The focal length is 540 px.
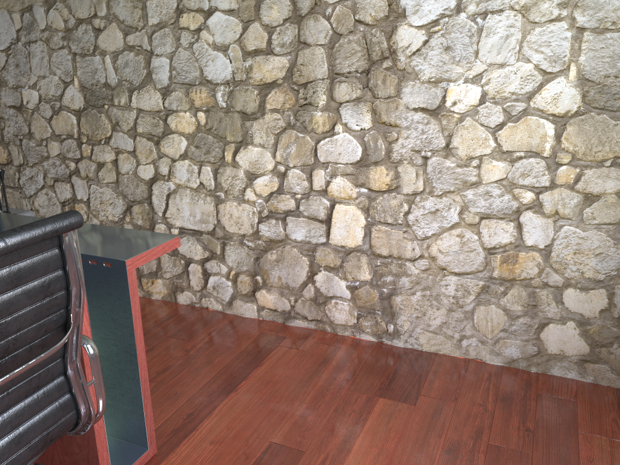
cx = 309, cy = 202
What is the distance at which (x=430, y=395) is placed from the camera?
2164mm

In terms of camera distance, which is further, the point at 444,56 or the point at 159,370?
the point at 159,370

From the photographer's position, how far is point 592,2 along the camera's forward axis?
6.23ft

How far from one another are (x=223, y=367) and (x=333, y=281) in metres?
0.65

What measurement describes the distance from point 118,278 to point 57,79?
6.08 ft

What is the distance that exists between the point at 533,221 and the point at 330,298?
3.34 feet

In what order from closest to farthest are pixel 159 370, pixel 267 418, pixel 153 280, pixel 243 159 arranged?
pixel 267 418, pixel 159 370, pixel 243 159, pixel 153 280

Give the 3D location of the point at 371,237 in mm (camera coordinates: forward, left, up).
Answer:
(2481, -284, -160)

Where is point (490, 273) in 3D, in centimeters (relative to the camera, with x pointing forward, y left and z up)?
(229, -77, -30)

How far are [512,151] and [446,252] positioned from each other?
1.70ft

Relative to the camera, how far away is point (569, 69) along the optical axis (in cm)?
197

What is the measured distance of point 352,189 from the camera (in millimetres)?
2453

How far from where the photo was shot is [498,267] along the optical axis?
226 centimetres

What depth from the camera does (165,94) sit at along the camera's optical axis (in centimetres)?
277

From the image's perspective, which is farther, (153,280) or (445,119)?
(153,280)

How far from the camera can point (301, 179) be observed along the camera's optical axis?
2554 mm

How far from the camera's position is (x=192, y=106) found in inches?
107

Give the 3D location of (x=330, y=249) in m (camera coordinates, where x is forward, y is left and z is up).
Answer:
(2.58, -0.10, -0.23)

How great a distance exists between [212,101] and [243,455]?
162 cm

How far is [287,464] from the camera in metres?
1.81

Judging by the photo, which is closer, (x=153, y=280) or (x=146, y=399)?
(x=146, y=399)

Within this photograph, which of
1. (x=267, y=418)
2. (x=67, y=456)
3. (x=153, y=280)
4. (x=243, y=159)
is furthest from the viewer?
(x=153, y=280)

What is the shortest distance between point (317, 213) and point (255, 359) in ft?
2.42
